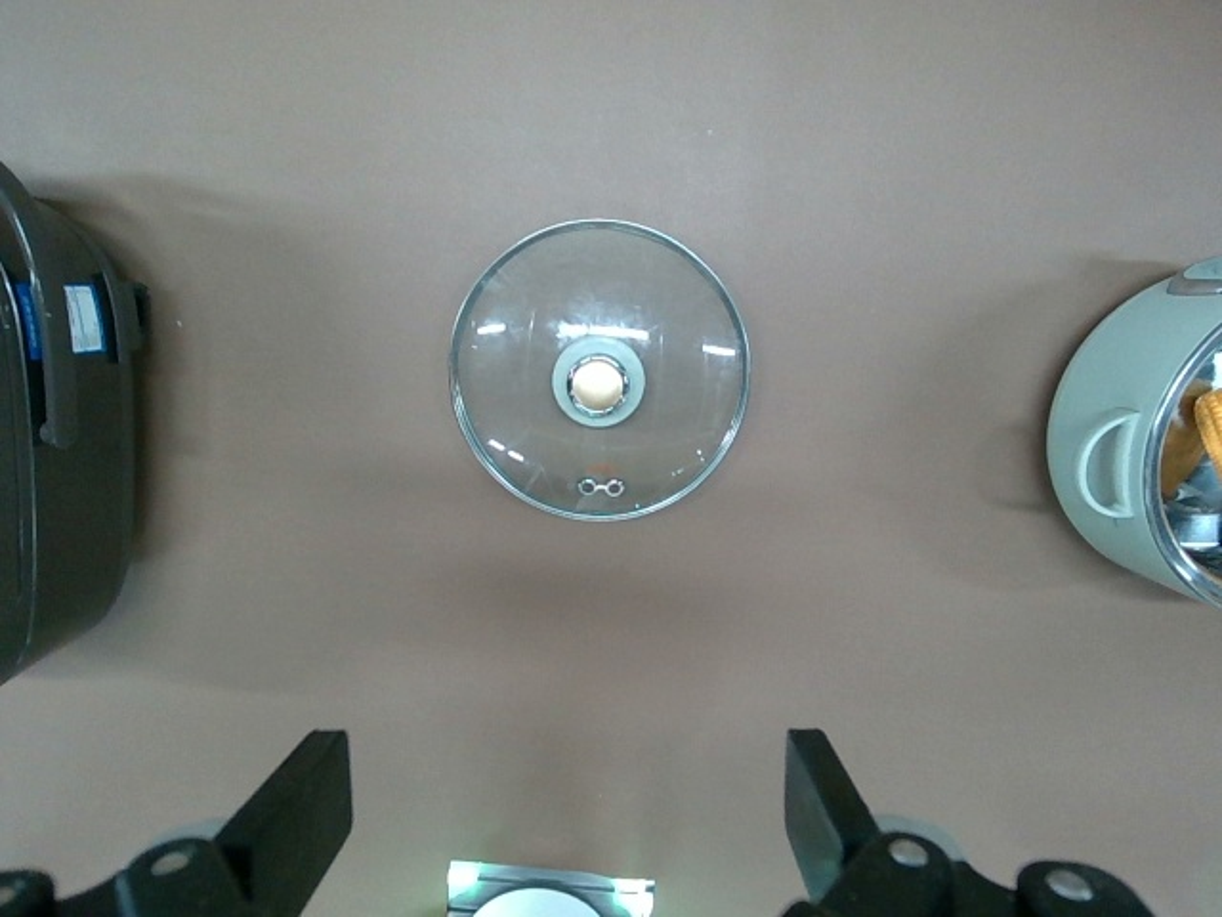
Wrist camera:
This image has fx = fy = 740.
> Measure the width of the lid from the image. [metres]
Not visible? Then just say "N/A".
0.237 meters.
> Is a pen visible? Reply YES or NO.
NO.
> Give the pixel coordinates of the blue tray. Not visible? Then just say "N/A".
N/A
